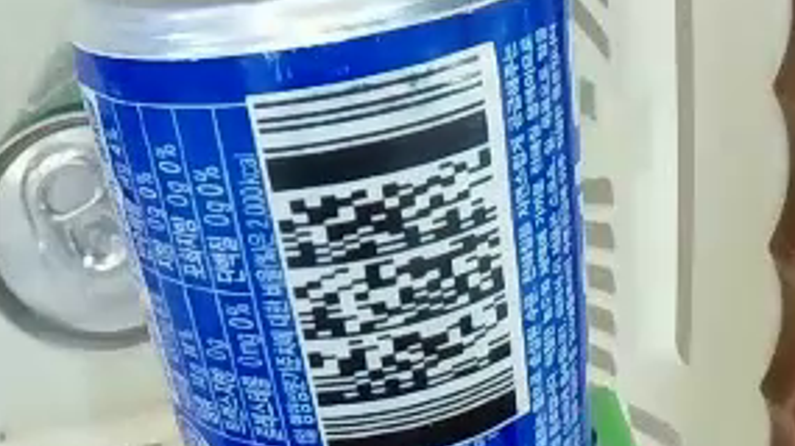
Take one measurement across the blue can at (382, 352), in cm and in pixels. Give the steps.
Real size: about 4.7 cm
Edge pixels: (165, 366), (586, 339)
Size in pixels = sqrt((586 - 165)^2 + (366 - 339)^2) = 422 px
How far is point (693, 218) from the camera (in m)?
0.189
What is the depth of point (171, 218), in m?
0.101
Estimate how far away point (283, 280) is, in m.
0.099
